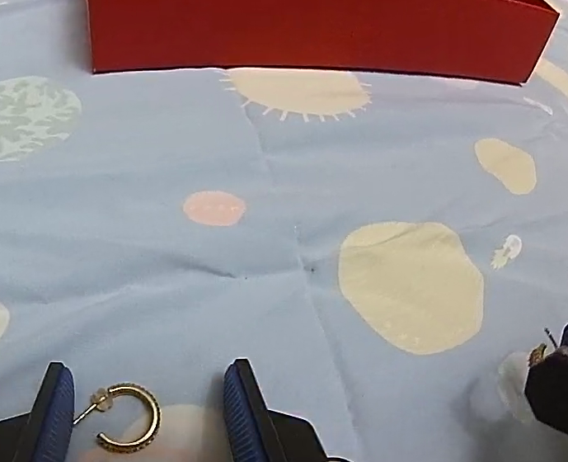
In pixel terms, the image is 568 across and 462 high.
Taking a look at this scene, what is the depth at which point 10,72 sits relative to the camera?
184 millimetres

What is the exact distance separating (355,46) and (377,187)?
7.5 centimetres

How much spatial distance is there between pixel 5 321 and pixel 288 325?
0.255 feet

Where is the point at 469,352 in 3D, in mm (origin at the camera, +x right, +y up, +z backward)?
(59, -36, -149)

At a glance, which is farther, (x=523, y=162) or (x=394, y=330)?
(x=523, y=162)

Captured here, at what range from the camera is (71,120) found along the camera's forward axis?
0.565ft

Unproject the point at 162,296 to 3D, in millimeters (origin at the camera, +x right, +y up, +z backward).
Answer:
(-33, -18, -137)

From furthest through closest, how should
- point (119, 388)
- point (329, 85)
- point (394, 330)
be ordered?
point (329, 85) > point (394, 330) > point (119, 388)

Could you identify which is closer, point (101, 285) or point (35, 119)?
point (101, 285)

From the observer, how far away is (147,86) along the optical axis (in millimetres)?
192

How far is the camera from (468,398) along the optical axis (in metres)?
0.139

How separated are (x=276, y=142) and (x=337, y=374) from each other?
0.292 ft

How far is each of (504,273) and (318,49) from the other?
120 mm

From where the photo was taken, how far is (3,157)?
155 mm

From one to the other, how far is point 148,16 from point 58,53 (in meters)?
0.050

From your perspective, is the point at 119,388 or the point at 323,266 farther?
the point at 323,266

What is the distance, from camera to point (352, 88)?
219mm

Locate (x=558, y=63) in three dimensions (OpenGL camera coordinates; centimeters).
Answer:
(20.1, 11.5, -31.1)

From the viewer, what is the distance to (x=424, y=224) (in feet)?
0.583

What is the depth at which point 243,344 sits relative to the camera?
13.3cm

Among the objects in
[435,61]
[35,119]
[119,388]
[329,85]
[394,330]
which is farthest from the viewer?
[435,61]

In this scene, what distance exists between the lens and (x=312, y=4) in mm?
195

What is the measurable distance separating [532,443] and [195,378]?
0.346 ft
